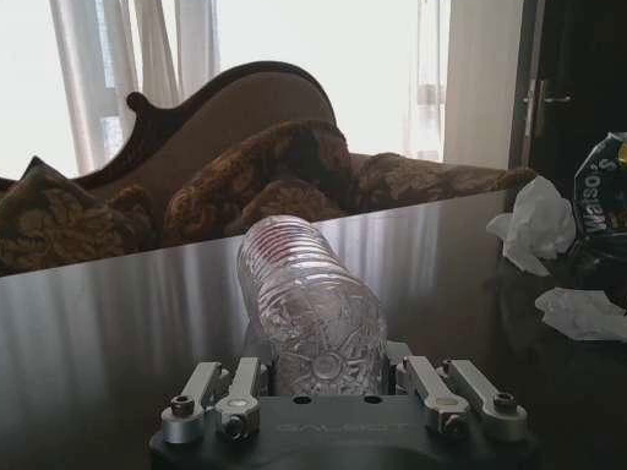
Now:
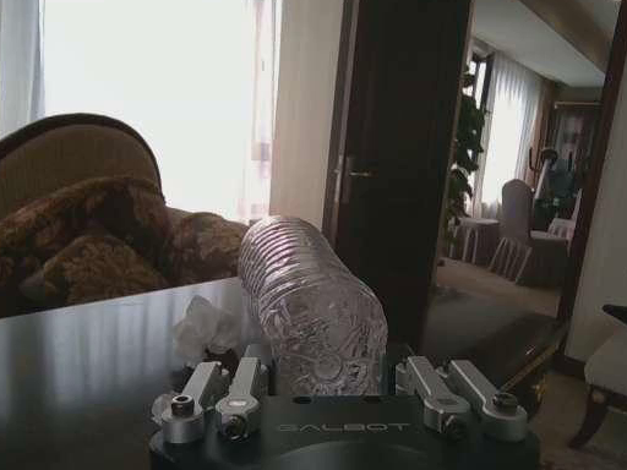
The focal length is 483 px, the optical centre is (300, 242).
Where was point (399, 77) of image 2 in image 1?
out of view
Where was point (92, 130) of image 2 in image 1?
[271, 77]
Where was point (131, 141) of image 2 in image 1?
[307, 85]
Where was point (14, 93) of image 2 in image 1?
[193, 54]
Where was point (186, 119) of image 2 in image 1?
[350, 64]
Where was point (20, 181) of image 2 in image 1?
[212, 132]
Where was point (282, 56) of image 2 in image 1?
out of view
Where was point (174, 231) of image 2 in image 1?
[359, 174]
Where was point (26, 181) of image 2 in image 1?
[217, 132]
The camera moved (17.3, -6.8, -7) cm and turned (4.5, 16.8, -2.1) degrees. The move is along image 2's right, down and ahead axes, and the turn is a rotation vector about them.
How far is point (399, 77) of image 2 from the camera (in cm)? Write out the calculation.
Same point in image 1: out of view, so can't triangulate
Depth ≈ 241.9 cm
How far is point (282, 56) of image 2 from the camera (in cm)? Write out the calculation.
Same point in image 1: out of view, so can't triangulate
Depth ≈ 256.5 cm
